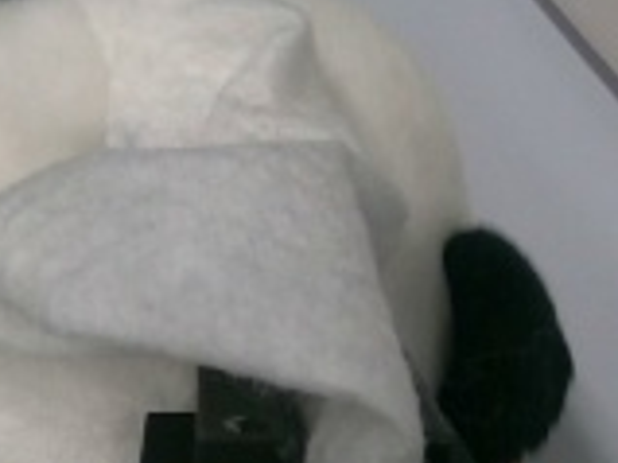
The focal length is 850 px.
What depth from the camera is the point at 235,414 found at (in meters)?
0.08

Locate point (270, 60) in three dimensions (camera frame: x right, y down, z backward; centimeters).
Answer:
(-0.5, -2.0, -10.0)

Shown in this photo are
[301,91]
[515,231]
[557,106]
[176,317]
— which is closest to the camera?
[176,317]

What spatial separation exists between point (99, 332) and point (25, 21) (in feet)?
0.19

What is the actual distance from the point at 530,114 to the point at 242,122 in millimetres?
173

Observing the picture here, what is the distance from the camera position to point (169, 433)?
0.09m

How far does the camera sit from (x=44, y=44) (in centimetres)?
11.3

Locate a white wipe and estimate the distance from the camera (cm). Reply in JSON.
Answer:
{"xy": [196, 285], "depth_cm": 7.9}

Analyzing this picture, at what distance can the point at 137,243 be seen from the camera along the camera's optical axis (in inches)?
3.18

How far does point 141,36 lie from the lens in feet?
0.35

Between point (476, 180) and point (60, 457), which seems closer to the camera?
point (60, 457)

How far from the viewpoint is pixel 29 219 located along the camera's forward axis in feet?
0.27

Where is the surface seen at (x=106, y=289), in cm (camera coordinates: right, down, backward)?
(-1.9, 0.6, -7.9)

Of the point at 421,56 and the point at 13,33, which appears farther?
the point at 421,56

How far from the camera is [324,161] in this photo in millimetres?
88

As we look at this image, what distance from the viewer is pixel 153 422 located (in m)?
0.09

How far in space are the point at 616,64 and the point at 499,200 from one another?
0.05 metres

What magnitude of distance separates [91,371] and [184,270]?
0.061 ft
